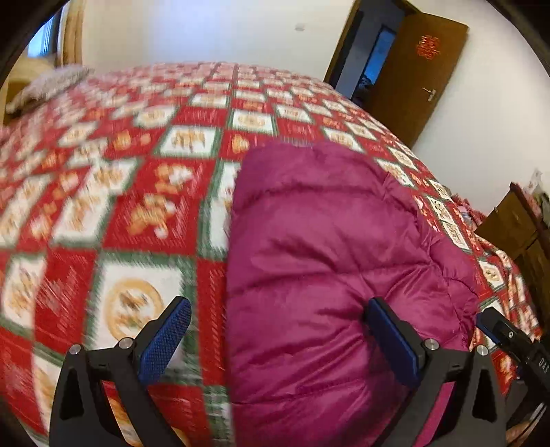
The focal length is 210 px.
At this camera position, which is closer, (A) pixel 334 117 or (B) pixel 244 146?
(B) pixel 244 146

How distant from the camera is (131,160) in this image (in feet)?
0.719

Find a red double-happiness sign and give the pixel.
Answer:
[428,46]

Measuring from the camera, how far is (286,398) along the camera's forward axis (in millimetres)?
84

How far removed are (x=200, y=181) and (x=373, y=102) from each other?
9.485ft

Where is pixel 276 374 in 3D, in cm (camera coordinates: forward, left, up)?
(9.1, 0.0, -6.9)

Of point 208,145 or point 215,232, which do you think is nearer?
point 215,232

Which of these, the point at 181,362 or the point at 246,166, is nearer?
the point at 181,362

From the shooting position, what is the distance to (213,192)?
0.216 meters

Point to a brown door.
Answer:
(413, 76)

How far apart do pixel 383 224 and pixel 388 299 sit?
0.056m

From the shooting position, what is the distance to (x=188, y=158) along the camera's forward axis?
0.244 metres

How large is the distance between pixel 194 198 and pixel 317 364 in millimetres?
186

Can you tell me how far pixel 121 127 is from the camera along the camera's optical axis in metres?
0.268

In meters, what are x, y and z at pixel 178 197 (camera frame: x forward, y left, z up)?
(0.199, 0.102, 0.041)

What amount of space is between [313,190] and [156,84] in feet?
2.190

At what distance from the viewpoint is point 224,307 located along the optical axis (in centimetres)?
14.9

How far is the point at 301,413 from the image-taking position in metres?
0.078

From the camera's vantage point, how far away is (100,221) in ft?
0.514
